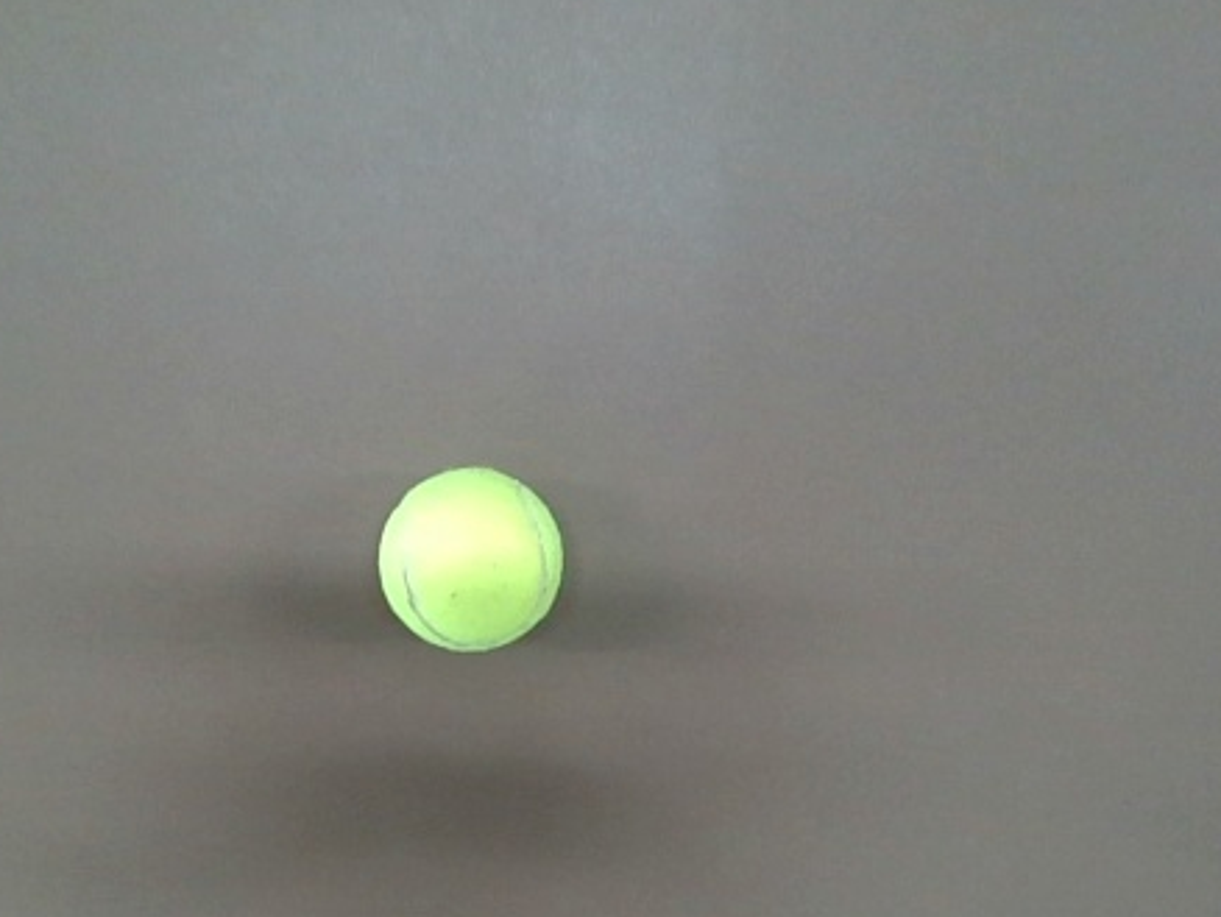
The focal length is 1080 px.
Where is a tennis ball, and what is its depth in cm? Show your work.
Location: (472, 544)
Edge pixels: (380, 560), (561, 560)
Size in the image = 561 − 380 = 181 px
Actual size ≈ 6.4 cm
Depth = focal length × actual size ÷ size in the image = 1080 × 6.4 ÷ 181 = 38.2 cm
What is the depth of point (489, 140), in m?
0.387
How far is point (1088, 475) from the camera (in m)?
0.412
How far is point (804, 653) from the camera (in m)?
0.428
